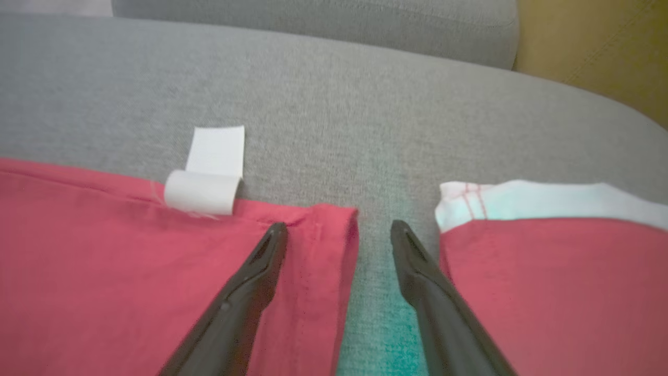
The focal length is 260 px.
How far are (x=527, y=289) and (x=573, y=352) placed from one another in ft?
0.069

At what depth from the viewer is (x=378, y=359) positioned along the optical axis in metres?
0.098

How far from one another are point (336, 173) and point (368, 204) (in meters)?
0.024

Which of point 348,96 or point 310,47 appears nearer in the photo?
point 348,96

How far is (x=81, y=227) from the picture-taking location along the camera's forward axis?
0.330 ft

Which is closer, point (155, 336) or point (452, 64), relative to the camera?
point (155, 336)

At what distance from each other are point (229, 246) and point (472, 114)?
17.3 centimetres

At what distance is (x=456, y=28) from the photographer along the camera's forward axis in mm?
303

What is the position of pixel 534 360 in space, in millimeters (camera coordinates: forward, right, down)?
(76, 61, 46)

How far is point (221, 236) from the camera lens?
104 mm

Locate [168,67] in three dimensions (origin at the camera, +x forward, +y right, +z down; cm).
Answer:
(16.3, -10.8, -9.2)

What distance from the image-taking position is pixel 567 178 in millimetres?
155

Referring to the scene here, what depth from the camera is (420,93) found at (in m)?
0.179

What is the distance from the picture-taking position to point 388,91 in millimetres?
175

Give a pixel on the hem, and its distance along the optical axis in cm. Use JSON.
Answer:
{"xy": [323, 220], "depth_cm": 10.3}

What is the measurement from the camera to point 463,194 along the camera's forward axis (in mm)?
104

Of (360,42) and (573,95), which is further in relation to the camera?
(360,42)

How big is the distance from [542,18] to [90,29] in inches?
19.24
